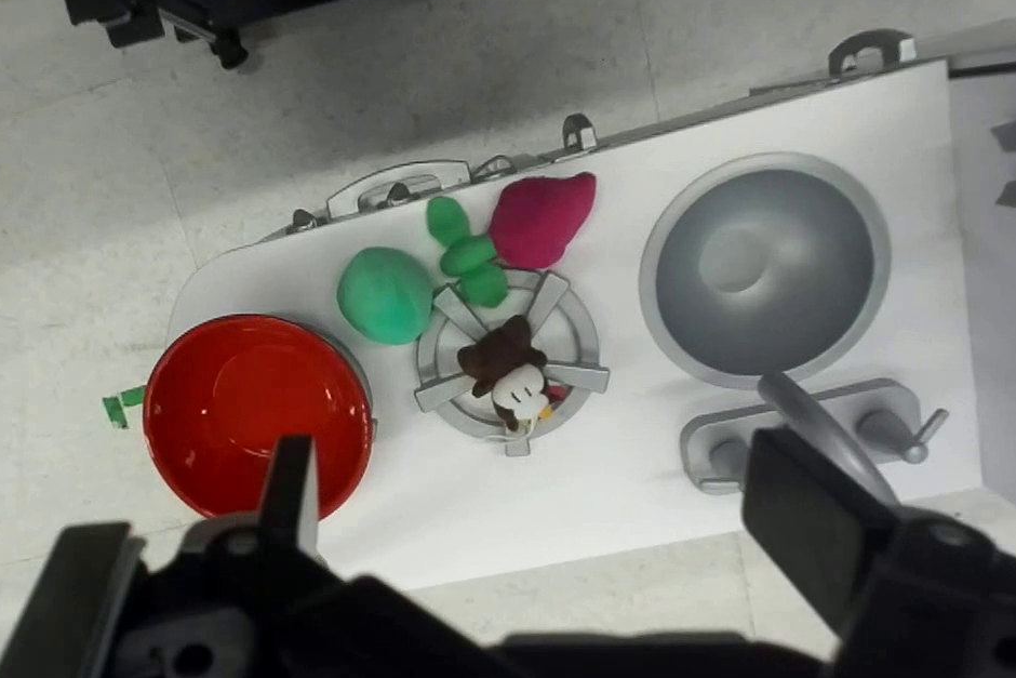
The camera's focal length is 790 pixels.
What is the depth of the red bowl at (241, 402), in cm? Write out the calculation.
Physical span ≈ 16.0 cm
Opposite edges: (143, 414), (371, 417)
Apparent span = √((371 − 143)² + (417 − 414)²) = 228 px
Depth = focal length × physical span ÷ apparent span = 790 × 16.0 ÷ 228 = 55.4 cm
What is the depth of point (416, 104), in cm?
99.3
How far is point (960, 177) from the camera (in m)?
0.503
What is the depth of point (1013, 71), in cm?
43.2
